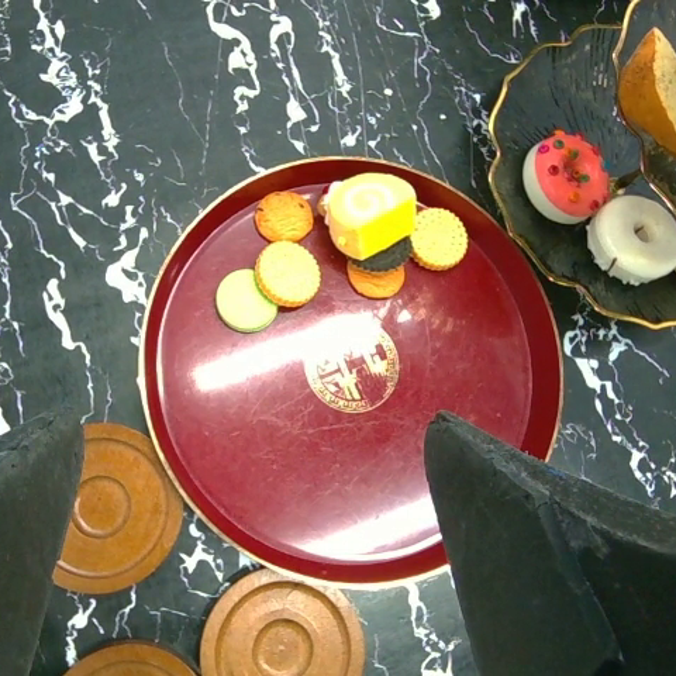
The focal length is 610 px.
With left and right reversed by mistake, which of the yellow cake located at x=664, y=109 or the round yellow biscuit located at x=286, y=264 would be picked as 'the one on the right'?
the round yellow biscuit
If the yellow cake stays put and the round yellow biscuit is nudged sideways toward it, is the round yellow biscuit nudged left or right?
right
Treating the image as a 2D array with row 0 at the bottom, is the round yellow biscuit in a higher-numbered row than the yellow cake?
no
